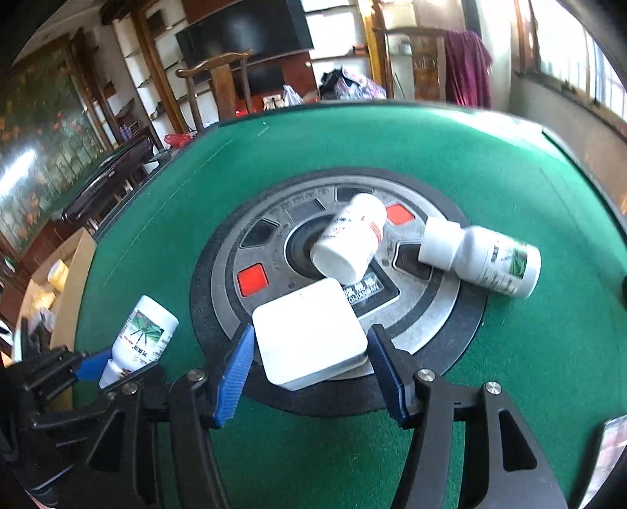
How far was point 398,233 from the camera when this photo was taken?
0.174 meters

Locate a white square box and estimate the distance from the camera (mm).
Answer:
(310,337), 108 mm

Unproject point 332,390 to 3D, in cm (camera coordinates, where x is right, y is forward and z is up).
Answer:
(1.1, 11.5, -6.6)

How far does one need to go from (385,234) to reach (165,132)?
10.470 ft

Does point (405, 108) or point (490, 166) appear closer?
point (490, 166)

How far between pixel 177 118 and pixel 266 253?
2944mm

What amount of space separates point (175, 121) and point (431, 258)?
3.073 metres

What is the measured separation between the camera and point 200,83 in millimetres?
1792

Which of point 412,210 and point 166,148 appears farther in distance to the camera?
point 166,148

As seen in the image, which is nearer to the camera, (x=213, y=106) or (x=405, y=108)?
(x=405, y=108)

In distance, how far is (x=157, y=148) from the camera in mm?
2234

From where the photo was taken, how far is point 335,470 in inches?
3.40

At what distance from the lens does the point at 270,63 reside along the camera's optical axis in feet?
5.109

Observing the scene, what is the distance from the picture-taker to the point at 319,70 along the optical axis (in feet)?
5.195

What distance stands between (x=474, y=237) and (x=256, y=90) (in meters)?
2.428

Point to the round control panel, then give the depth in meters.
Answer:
(274, 251), 0.188 meters

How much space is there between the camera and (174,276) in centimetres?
19.7

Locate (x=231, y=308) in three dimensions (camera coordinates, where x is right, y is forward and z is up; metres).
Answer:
(-0.056, 0.162, -0.030)

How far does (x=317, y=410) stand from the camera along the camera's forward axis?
10.9 centimetres
